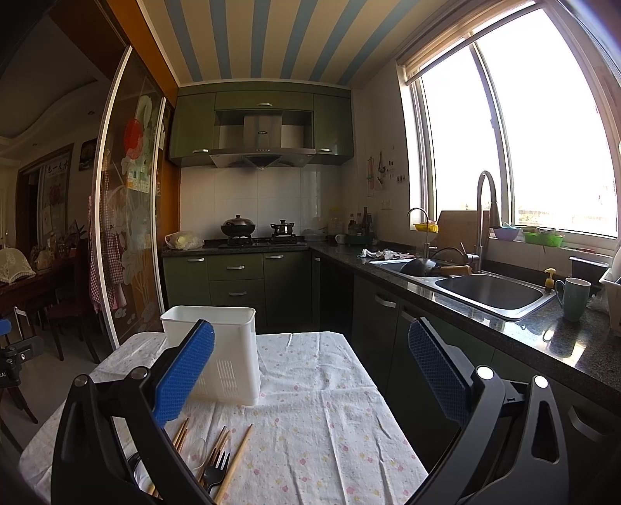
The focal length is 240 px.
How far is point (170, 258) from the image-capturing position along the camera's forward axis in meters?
1.74

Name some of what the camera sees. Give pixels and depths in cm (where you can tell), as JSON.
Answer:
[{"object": "fork", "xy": [215, 468]}, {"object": "green mug", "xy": [575, 299]}, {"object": "sink", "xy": [489, 291], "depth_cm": 74.8}, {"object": "see-through spoon", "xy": [196, 451]}]

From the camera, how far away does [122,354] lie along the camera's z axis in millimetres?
411

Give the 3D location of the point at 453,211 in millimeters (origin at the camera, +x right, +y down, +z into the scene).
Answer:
(809, -250, 1147)

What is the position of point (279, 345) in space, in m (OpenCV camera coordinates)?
(-0.068, 0.211, 0.539)

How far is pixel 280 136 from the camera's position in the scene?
2.04 meters

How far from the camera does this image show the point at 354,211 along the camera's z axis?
229.0 centimetres

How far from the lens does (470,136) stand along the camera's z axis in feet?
3.41

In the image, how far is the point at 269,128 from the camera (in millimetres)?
2005

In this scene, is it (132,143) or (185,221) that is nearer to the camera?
(132,143)

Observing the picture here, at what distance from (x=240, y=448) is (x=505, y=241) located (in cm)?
114.4

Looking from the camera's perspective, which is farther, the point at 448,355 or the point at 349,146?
the point at 349,146

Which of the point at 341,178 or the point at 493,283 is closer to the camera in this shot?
the point at 493,283

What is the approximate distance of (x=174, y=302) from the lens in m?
1.81

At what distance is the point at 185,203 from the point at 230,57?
1.51m

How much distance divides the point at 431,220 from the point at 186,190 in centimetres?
227.8

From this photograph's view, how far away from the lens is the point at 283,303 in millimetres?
2030

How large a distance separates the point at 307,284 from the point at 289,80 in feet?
6.49
